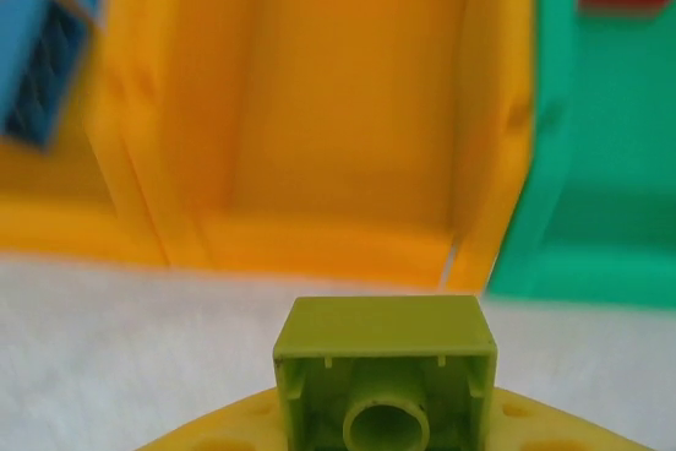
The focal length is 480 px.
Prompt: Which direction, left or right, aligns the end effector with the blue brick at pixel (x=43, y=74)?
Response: left

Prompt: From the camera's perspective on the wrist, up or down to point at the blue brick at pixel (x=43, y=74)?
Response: up

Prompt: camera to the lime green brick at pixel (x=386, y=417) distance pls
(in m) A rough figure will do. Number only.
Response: 0.07

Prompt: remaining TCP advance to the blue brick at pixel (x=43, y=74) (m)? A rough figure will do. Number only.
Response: 0.14

